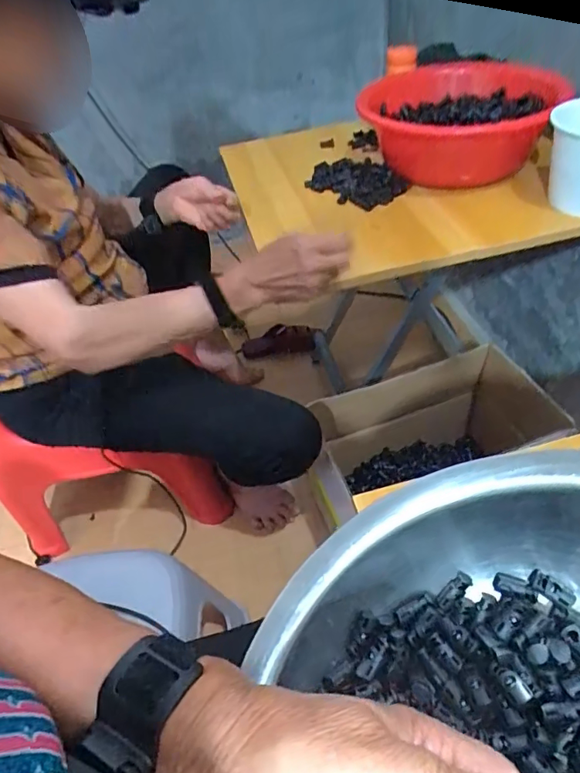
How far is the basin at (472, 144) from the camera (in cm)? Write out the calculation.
Endpoints: (355, 107), (575, 93)
True size ~ 39.5 cm
Size in pixels = sqrt((575 - 355)**2 + (107 - 93)**2) = 220 px
Focal length ~ 480 px
Depth = focal length * true size / size in pixels = 480 * 39.5 / 220 = 86.2 cm
